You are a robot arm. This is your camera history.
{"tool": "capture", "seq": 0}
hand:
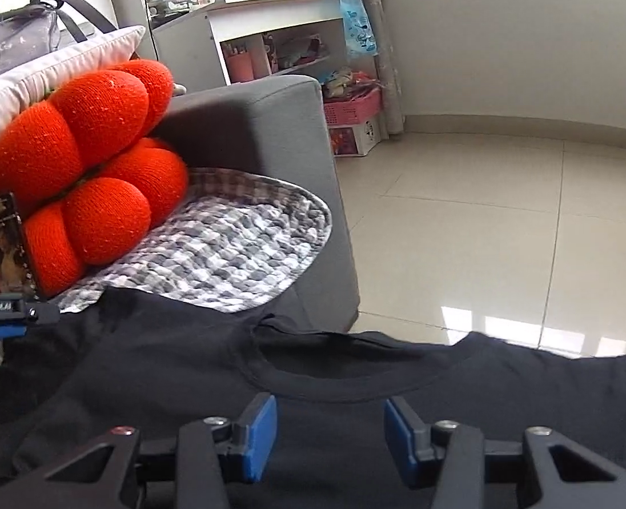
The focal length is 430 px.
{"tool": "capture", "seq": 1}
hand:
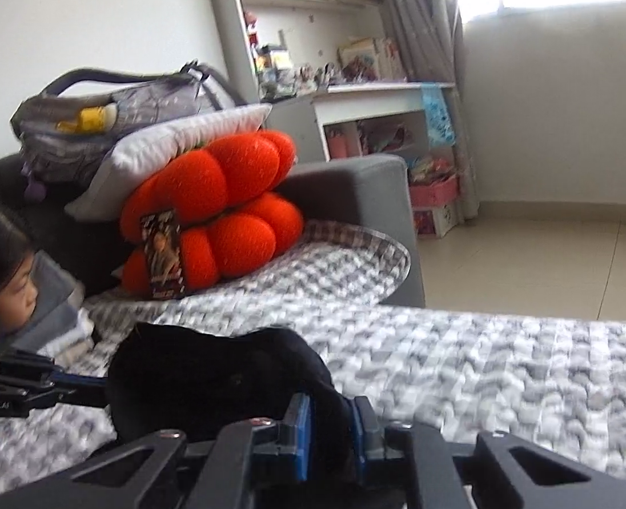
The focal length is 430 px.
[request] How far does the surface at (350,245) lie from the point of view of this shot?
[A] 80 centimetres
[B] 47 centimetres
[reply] [A]
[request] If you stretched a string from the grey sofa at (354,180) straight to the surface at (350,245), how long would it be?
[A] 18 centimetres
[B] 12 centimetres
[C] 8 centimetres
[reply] [B]
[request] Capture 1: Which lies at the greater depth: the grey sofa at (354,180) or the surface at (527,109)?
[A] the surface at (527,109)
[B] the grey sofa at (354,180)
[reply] [A]
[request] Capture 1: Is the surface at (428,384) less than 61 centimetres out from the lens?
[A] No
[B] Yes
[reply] [B]
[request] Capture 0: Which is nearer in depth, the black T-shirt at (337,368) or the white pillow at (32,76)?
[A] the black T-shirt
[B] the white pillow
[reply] [A]
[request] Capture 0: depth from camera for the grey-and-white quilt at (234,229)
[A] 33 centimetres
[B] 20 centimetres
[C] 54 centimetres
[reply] [C]
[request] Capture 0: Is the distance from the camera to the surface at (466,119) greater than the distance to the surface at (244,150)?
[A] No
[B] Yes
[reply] [B]
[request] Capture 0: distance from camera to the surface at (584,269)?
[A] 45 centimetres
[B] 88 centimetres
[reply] [B]
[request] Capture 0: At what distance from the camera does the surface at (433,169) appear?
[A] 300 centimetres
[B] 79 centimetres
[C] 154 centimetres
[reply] [C]
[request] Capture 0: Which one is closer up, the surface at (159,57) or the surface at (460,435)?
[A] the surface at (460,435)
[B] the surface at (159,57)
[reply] [A]
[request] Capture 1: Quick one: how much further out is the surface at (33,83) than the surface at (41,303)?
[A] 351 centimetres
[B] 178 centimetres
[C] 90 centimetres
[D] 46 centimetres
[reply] [D]
